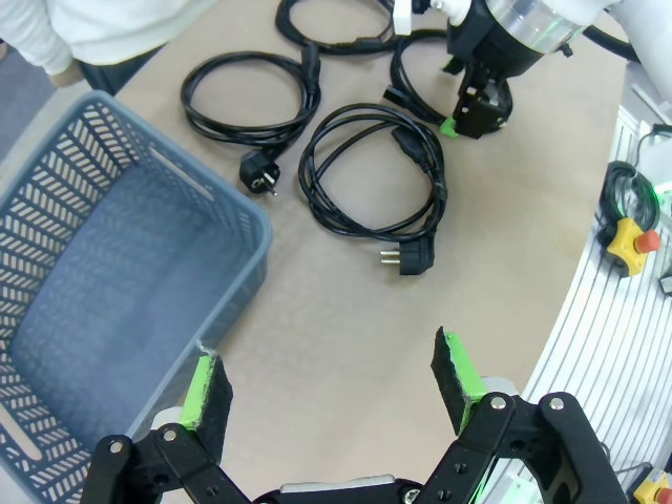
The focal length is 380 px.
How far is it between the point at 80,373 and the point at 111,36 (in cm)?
42.8

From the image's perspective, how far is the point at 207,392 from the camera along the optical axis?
11.2 centimetres

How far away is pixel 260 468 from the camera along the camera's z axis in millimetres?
330

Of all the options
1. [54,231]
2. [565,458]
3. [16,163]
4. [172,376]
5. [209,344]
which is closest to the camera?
[565,458]

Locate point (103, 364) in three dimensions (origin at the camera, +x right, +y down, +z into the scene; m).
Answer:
(-0.242, 0.111, 0.331)

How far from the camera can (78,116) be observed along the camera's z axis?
10.35 inches

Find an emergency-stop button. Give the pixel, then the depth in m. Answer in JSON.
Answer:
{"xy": [639, 243], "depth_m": 0.509}

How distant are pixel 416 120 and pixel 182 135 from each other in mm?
272

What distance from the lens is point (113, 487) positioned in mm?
70

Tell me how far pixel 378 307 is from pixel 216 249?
0.563 ft

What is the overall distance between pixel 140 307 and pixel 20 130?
55.65 inches

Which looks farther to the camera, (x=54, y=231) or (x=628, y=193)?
(x=628, y=193)

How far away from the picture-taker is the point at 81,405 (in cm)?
31.8

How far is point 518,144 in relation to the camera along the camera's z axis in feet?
1.429

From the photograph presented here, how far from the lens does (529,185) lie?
0.424 m

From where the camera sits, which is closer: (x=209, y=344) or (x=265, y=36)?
(x=209, y=344)

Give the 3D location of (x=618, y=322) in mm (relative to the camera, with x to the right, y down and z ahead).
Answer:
(511, 118, 553)

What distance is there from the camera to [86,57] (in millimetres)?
418
